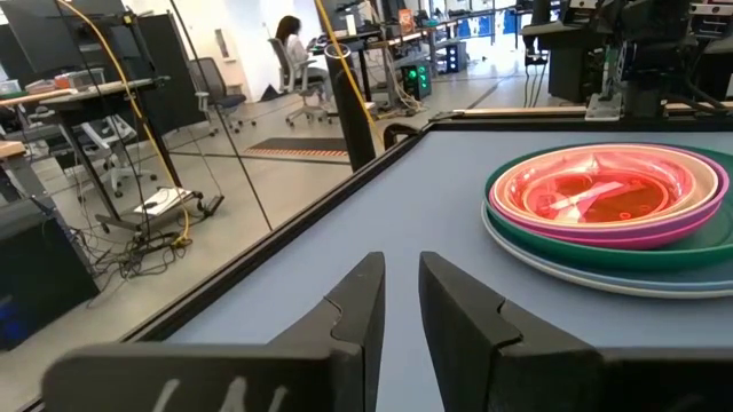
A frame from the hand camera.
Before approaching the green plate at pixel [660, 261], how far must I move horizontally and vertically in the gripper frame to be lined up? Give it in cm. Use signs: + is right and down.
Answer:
(+20.4, +7.3)
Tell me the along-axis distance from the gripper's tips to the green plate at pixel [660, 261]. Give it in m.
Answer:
0.146
